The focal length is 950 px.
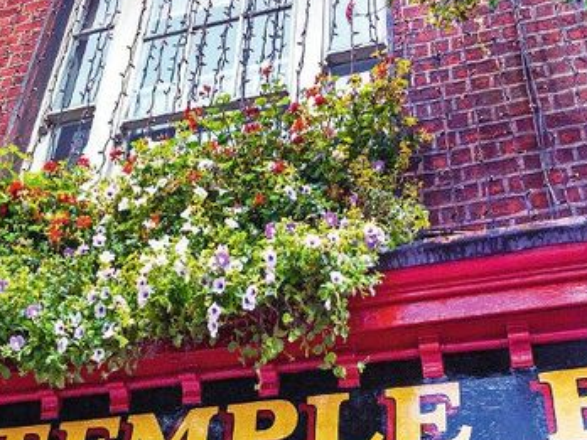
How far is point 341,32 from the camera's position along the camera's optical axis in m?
5.95

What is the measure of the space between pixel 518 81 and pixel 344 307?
72.1 inches

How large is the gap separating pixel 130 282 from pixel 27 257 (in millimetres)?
738

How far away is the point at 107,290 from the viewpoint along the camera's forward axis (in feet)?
13.7

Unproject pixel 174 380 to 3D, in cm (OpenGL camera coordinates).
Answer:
(-55, -74, -438)

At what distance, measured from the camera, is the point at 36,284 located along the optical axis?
431cm

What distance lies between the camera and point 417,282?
4.03 meters

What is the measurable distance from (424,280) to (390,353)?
37 centimetres

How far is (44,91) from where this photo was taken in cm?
647

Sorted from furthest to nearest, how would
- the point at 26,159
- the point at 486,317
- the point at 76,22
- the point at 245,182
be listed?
1. the point at 76,22
2. the point at 26,159
3. the point at 245,182
4. the point at 486,317

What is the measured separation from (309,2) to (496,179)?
2154 millimetres

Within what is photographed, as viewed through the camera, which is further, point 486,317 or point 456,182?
point 456,182

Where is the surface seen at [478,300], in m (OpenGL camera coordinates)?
(0.75, -0.33, -3.97)

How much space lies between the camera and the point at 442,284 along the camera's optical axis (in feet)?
13.1

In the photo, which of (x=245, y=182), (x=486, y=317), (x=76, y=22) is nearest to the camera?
(x=486, y=317)

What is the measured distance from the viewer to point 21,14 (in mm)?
6935

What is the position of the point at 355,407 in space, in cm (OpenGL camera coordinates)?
(26, -79, -409)

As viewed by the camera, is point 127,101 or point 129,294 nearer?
point 129,294

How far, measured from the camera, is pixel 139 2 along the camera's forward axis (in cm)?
690

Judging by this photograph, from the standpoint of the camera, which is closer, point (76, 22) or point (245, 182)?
point (245, 182)

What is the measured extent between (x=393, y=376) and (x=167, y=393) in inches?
41.7

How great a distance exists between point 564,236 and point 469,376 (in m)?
0.69

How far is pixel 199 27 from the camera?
6.44 metres
